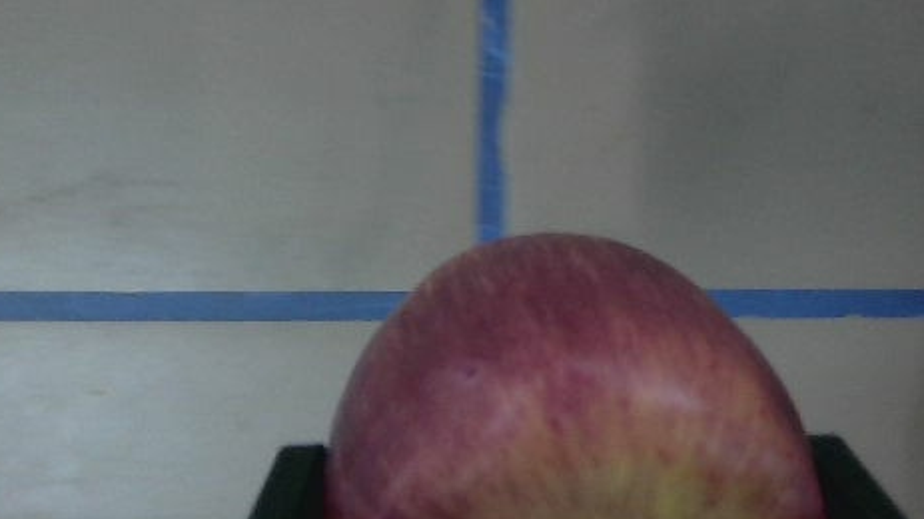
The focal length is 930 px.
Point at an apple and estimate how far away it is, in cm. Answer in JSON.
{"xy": [565, 442], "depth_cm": 13.2}
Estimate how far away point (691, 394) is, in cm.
13.6
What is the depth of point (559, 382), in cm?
13.5
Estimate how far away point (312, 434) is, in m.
0.31
